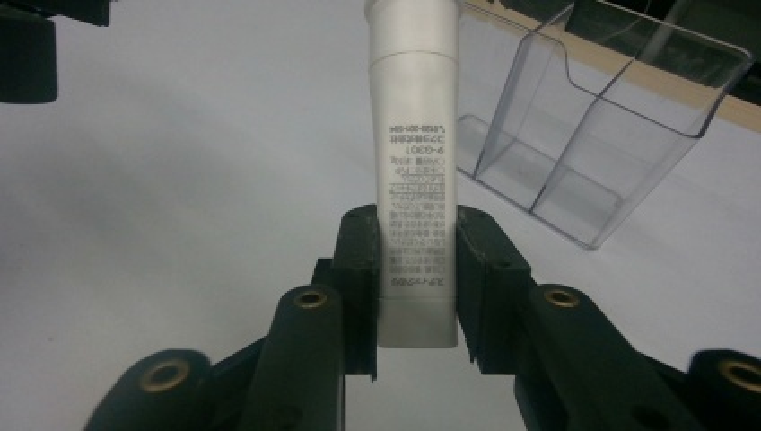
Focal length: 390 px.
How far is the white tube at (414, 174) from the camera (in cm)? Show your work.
Actual size ~ 1.6 cm
Edge pixels: (377, 174), (454, 174)
Apparent size = 454 - 377 = 77 px
Distance = focal length * actual size / apparent size = 390 * 1.6 / 77 = 8.1 cm
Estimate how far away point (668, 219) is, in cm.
24.5
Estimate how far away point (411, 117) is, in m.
0.081
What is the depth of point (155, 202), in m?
0.226
